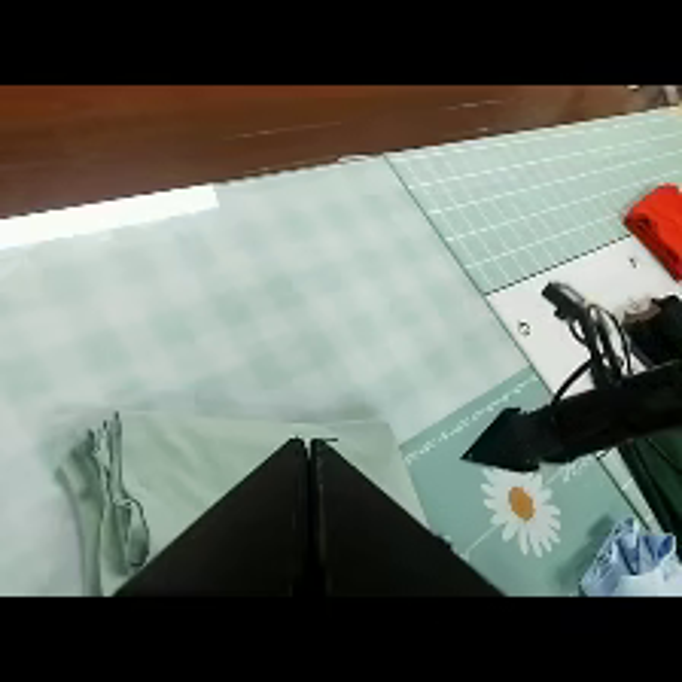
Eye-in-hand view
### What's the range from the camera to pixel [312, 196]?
946 millimeters or so.

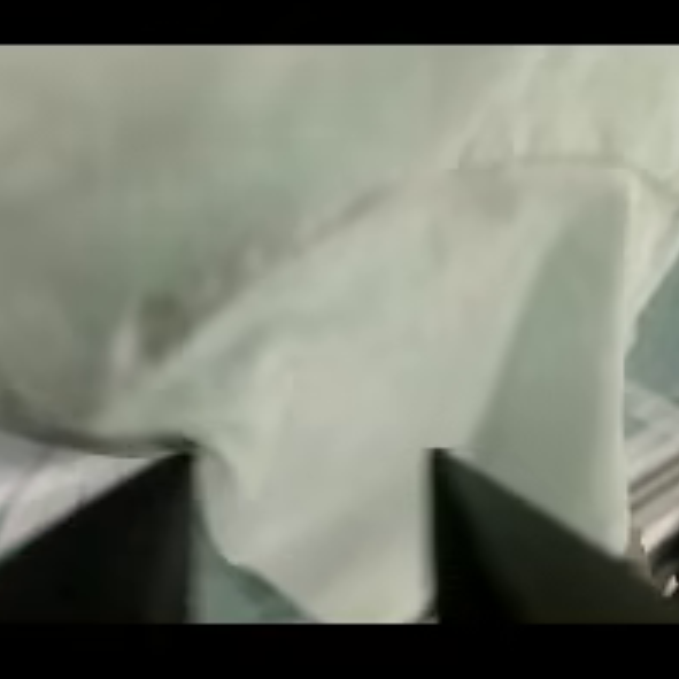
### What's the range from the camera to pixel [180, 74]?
127 millimeters or so.

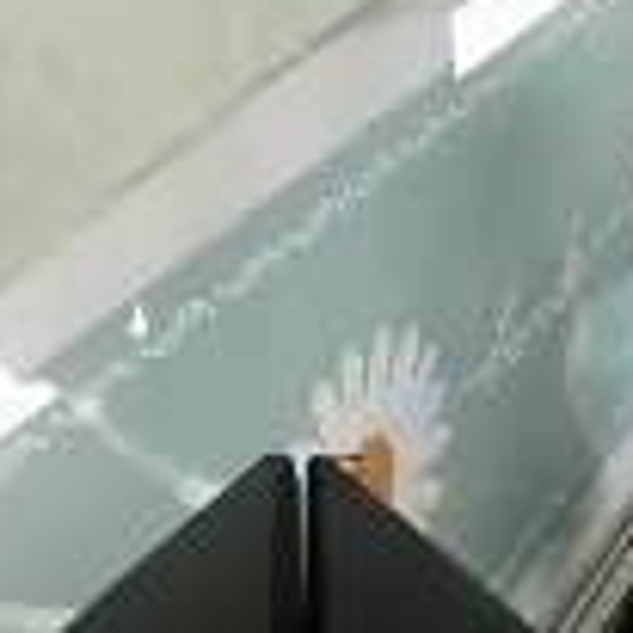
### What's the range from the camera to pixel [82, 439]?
385 millimeters or so.

